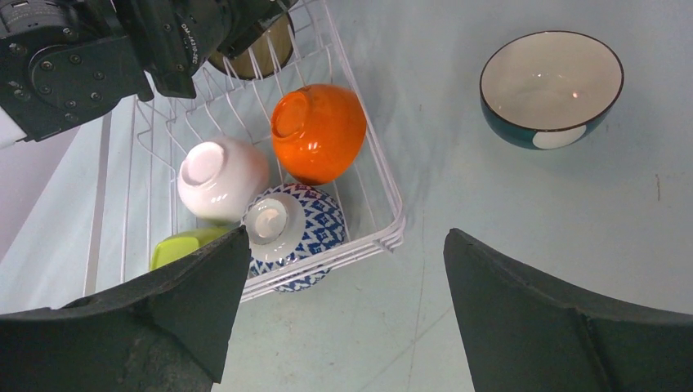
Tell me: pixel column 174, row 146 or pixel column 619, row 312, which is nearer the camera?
Pixel column 619, row 312
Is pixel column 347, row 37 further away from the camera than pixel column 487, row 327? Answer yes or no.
Yes
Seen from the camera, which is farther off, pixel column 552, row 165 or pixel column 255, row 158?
Pixel column 255, row 158
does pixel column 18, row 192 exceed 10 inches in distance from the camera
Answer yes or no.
Yes
